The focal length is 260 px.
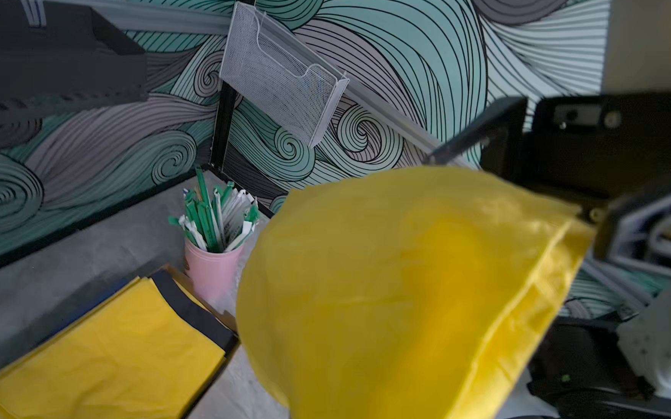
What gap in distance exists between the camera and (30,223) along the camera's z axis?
1.496 feet

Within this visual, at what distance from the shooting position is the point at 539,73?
458 millimetres

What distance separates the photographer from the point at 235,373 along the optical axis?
473 mm

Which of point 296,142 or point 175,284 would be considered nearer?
point 175,284

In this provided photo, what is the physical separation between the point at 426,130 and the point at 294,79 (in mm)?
295

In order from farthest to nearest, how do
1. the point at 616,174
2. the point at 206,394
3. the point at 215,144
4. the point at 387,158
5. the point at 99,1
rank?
the point at 215,144, the point at 387,158, the point at 206,394, the point at 99,1, the point at 616,174

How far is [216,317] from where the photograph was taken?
19.76 inches

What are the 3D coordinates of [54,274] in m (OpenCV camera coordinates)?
(-0.516, 0.112, 0.439)

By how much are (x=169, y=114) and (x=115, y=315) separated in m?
0.432

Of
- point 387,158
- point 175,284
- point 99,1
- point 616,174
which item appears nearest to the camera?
point 616,174

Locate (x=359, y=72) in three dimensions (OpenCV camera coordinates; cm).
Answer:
(4.9, -27.7, 56.3)

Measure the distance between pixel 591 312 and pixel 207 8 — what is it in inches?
40.43

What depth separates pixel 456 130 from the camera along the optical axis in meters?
0.539

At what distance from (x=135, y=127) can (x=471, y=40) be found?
693 millimetres

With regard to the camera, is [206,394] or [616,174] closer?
[616,174]

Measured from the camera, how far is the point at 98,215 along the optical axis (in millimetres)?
555

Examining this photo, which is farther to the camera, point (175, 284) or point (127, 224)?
point (127, 224)

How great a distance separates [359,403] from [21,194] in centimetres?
67.0

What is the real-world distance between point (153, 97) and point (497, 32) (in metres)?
0.680

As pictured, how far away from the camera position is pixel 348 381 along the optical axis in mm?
67

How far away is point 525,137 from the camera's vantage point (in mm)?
179

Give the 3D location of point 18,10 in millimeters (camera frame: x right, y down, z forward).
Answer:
(-373, -219, 284)

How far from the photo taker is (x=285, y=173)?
766 millimetres
